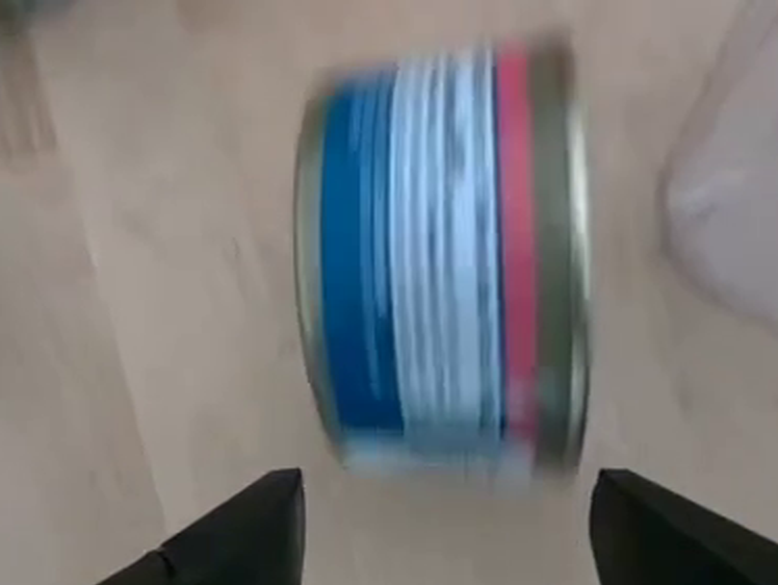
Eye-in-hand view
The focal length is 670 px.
Per the end effector's camera, does it need to go up or down to point at the blue-and-red tin can at 437,263? -> Up.
In the approach direction, what's the distance between the fingertips and the blue-and-red tin can at 437,263? -> 5 millimeters.
What is the lateral distance, with direction, from the gripper tips to the blue-and-red tin can at 437,263? -> 2 millimeters left.
